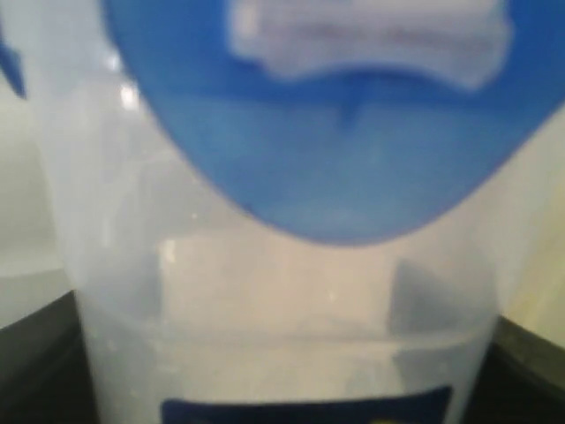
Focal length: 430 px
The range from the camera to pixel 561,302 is 197 mm.
